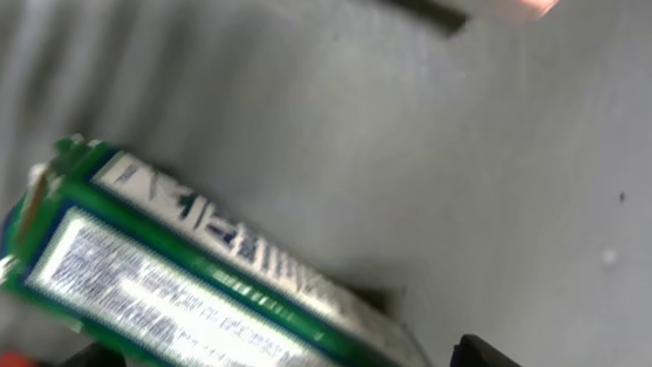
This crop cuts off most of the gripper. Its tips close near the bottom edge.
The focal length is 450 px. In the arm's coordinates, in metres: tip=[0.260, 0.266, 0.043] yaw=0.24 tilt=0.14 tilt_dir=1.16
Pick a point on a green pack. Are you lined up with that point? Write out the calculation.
Green pack: at (159, 276)
Going straight down, the gripper lands at: (285, 360)
Gap right in the picture ≈ -0.023 m
Gap up in the picture ≈ 0.024 m
Picture right, in the arm's axes = (cos(yaw), sin(yaw)) = (cos(0.24), sin(0.24)) = (0.971, 0.238)
Picture up, in the arm's axes = (-sin(yaw), cos(yaw)) = (-0.238, 0.971)
Move = gap right × picture right + gap up × picture up = -0.023 × (0.971, 0.238) + 0.024 × (-0.238, 0.971) = (-0.028, 0.018) m
Target = tip + move = (0.260, 0.266) + (-0.028, 0.018) = (0.232, 0.284) m
Length of the move = √((-0.028)² + 0.018²) = 0.033 m
Lined up (within 0.02 m)? 0.033 ≥ 0.02, so no
